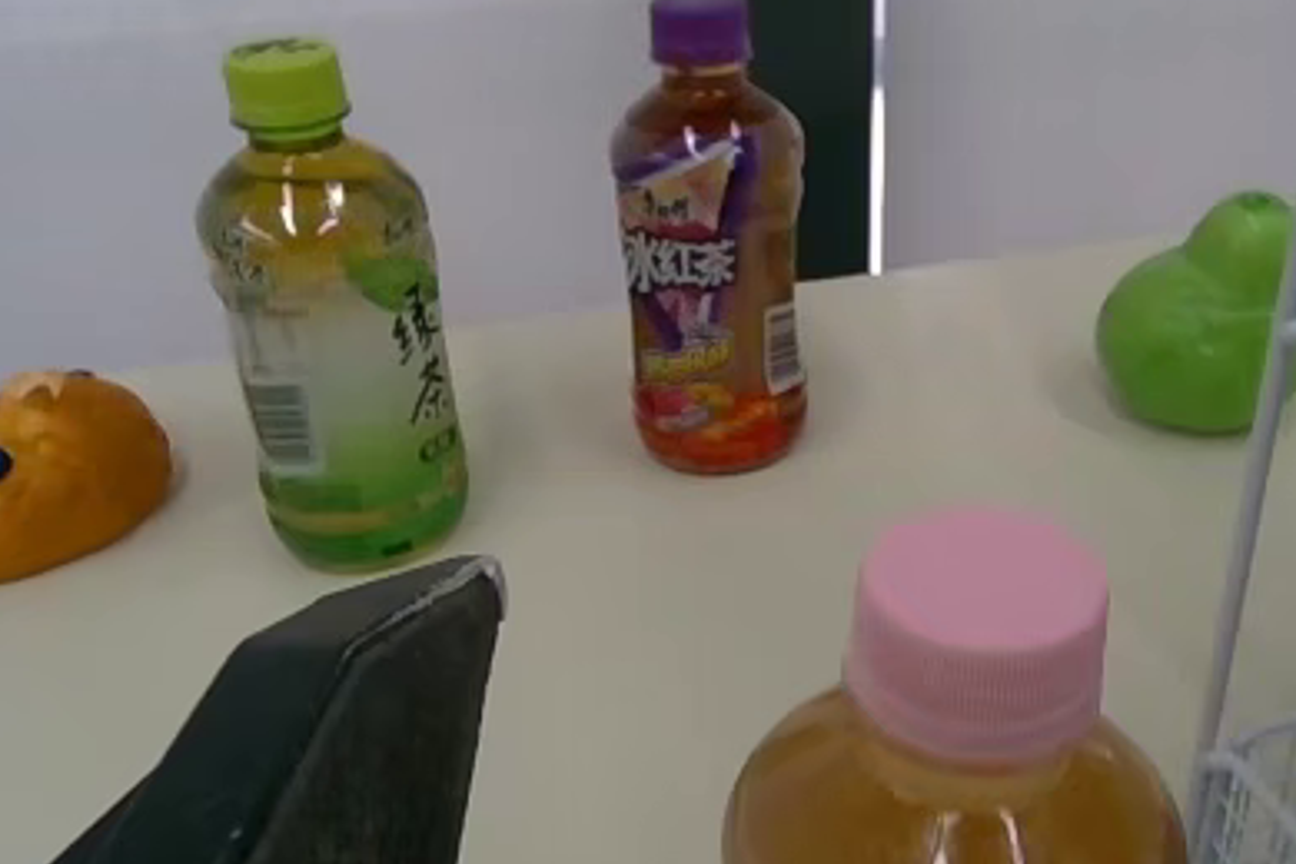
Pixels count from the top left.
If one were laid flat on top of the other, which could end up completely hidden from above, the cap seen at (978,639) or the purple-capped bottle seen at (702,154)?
the cap
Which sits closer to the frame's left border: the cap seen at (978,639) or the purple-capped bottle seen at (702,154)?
the purple-capped bottle
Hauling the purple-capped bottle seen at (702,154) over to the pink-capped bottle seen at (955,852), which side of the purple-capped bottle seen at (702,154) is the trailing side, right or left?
left
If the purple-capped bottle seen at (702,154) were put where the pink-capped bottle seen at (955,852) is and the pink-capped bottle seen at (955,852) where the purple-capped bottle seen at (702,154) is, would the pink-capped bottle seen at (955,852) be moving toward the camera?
no
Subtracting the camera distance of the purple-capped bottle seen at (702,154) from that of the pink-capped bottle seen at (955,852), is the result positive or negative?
negative
